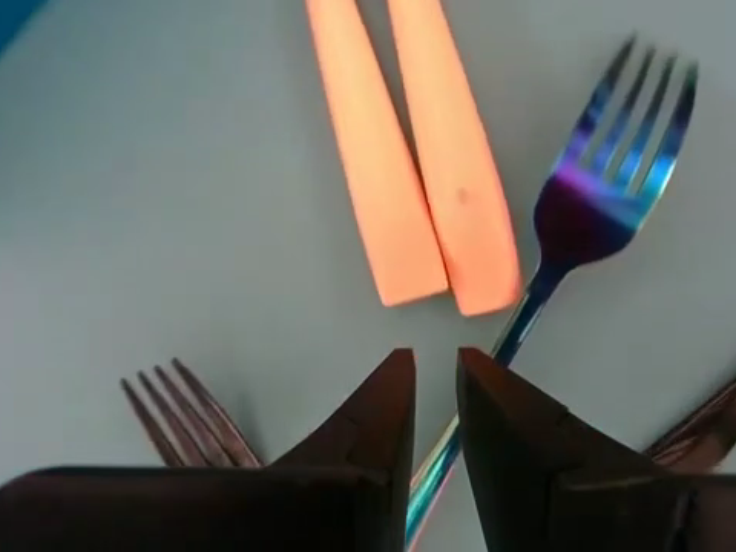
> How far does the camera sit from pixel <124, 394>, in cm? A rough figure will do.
15 centimetres
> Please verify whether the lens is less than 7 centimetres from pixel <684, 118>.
no
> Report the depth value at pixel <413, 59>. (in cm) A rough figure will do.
13 centimetres
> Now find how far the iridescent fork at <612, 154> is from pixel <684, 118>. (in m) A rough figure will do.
0.02 metres
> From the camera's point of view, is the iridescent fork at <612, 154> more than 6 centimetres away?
yes
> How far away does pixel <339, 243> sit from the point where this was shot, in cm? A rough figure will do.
14 centimetres
